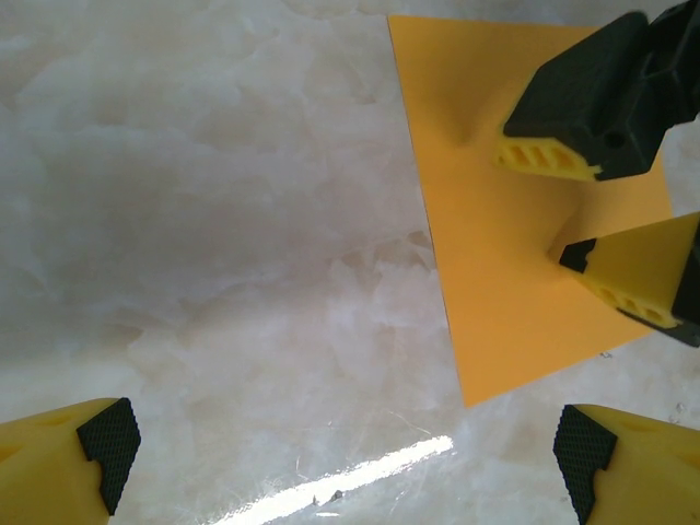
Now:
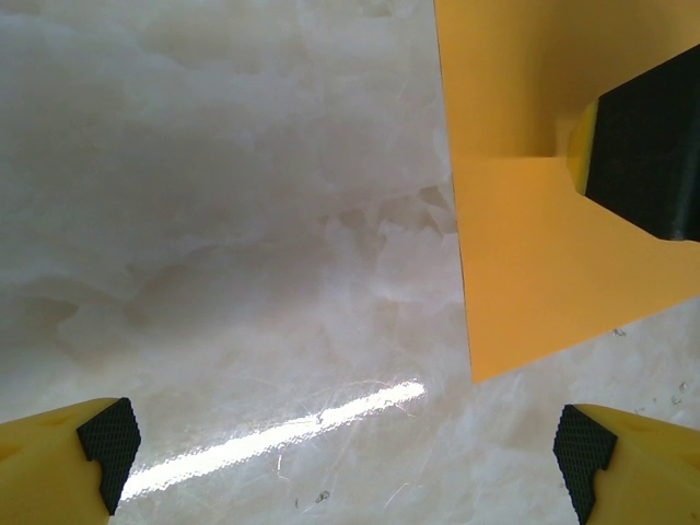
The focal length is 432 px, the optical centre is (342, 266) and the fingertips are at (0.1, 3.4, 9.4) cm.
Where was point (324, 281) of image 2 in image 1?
[331, 310]
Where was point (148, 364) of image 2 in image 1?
[194, 377]
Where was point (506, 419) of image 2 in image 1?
[501, 433]
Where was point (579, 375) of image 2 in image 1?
[569, 394]
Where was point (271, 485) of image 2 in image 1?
[293, 482]
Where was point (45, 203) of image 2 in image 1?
[122, 254]
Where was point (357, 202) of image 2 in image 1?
[355, 247]
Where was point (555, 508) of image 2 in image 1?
[557, 521]
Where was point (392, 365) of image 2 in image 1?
[392, 381]
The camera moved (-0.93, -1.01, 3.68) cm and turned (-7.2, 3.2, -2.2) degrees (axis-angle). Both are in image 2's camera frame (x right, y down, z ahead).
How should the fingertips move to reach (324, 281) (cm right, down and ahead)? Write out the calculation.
In image 1: (331, 310)
Lens distortion: small
Without the rotation = (331, 310) rotated by (7.2, -3.2, 2.2) degrees = (306, 255)
Disparity in y = 255 - 281 = -26 px
Pixels from centre = 255 - 266 = -11 px
Depth = (focal length × move down - pixels from centre × move ahead) / disparity = (432 × (-1.01) - (-11) × 3.68) / (-26) = (-436.32 - (-40.48)) / (-26) = -395.84 / (-26) = 15.2 cm
Right of the camera = (x - centre x) × depth / focal length = (324 - 342) × 15.2 / 432 = -0.6 cm
Down from the camera = (y - centre y) × depth / focal length = (281 - 266) × 15.2 / 432 = 0.5 cm
From the fingertips = (right, down, depth) - fingertips = (-0.6, 0.5, 15.2) - (0.1, 3.4, 9.4) = (-0.7, -2.9, 5.8) cm
Between the fingers? no
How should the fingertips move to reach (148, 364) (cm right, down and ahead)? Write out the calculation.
In image 1: (194, 377)
Lens distortion: small
Without the rotation = (194, 377) rotated by (7.2, -3.2, 2.2) degrees = (167, 316)
Disparity in y = 316 - 364 = -48 px
Pixels from centre = 316 - 266 = 50 px
Depth = (focal length × move down - pixels from centre × move ahead) / disparity = (432 × (-1.01) - 50 × 3.68) / (-48) = (-436.32 - 184) / (-48) = -620.32 / (-48) = 12.9 cm
Right of the camera = (x - centre x) × depth / focal length = (148 - 342) × 12.9 / 432 = -5.8 cm
Down from the camera = (y - centre y) × depth / focal length = (364 - 266) × 12.9 / 432 = 2.9 cm
From the fingertips = (right, down, depth) - fingertips = (-5.8, 2.9, 12.9) - (0.1, 3.4, 9.4) = (-5.9, -0.5, 3.5) cm
Between the fingers? no
